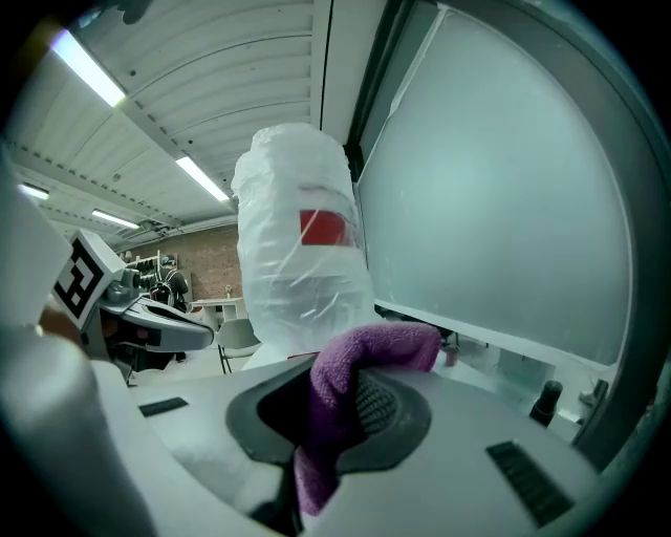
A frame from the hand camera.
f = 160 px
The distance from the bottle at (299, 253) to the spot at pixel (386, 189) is 1.027m.
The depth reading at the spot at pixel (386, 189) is 0.988m.
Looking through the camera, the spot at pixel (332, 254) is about 0.230m away.
